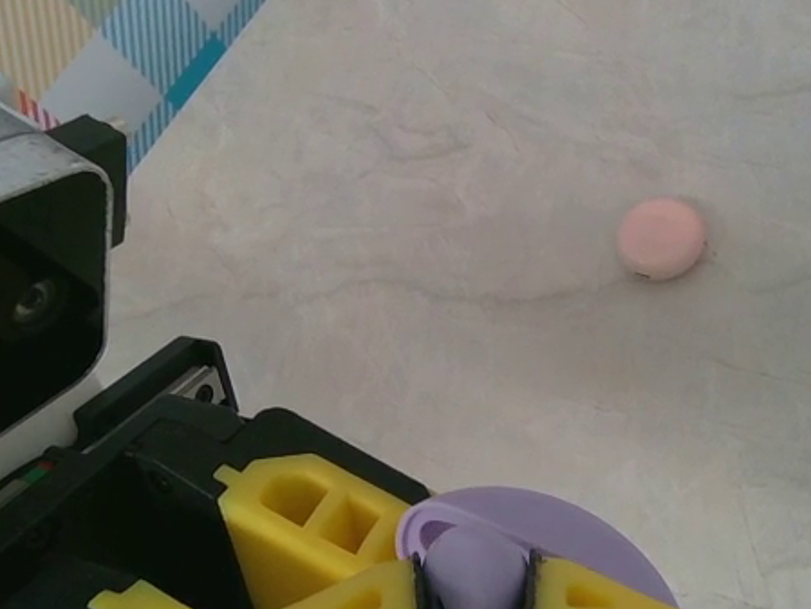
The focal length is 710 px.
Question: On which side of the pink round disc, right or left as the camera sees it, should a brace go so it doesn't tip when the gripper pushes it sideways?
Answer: right

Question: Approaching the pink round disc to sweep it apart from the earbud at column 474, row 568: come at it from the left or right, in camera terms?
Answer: left

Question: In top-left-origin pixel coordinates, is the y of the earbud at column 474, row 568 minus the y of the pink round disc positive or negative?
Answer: positive

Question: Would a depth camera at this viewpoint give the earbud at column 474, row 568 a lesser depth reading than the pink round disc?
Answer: yes

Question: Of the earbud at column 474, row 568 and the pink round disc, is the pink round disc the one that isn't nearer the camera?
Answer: yes

